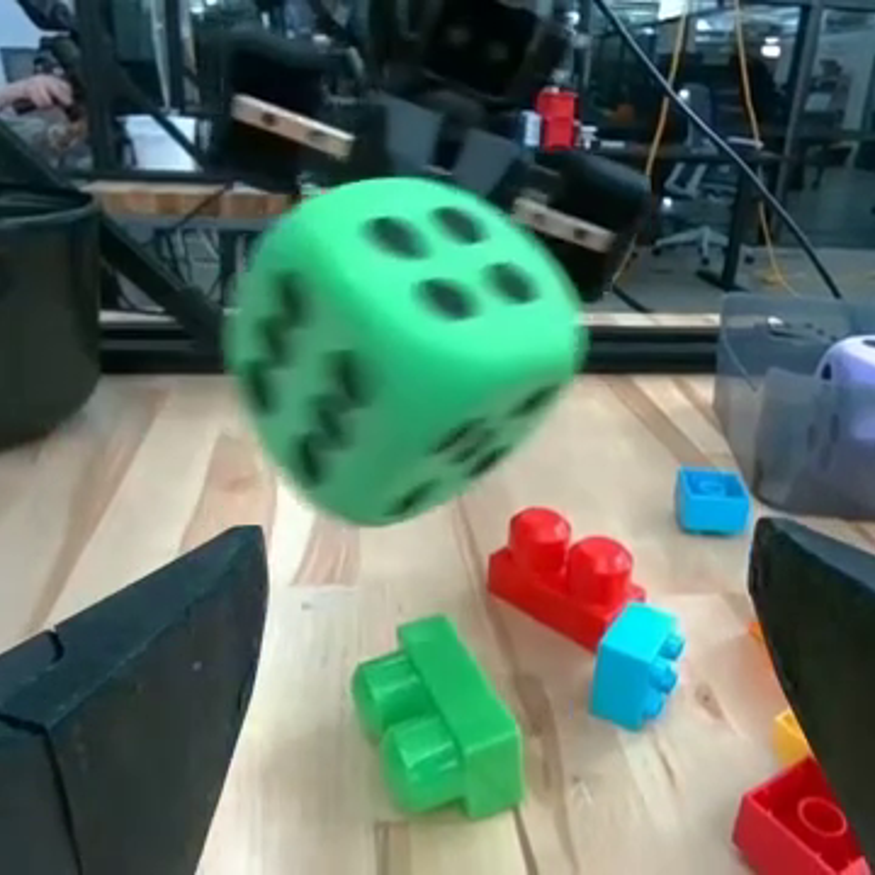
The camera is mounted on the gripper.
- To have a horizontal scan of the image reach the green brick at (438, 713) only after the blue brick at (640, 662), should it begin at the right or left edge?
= right
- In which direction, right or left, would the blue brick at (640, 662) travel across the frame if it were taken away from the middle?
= right
